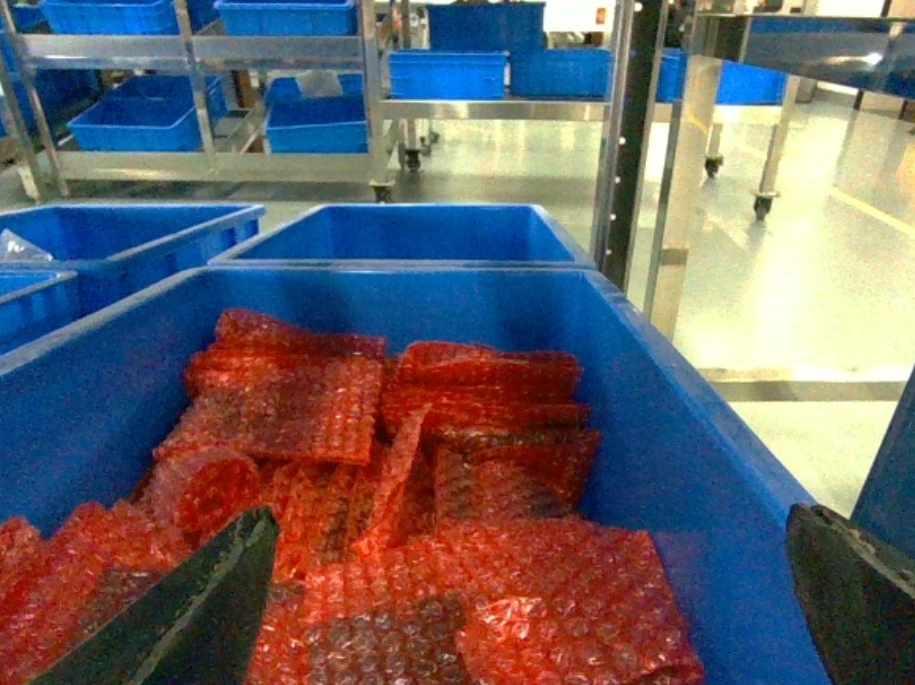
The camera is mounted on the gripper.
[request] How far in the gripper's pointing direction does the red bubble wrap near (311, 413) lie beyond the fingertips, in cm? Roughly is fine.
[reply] 28
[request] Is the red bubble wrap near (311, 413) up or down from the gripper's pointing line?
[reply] down
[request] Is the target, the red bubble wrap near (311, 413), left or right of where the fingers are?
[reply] left
